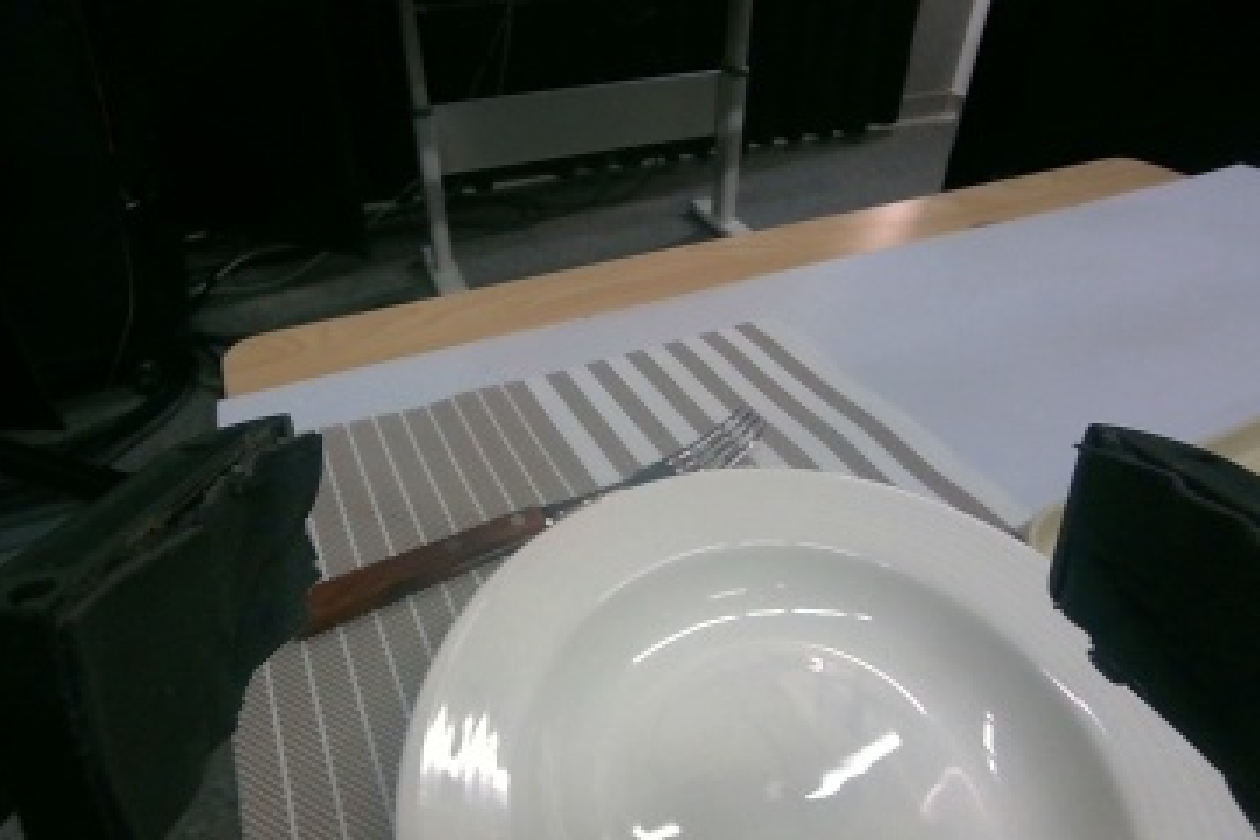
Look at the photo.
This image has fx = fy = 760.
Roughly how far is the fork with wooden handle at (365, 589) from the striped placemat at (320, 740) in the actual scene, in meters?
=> Approximately 0.052 meters.
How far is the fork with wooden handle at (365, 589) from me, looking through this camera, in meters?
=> It's about 0.268 meters away.
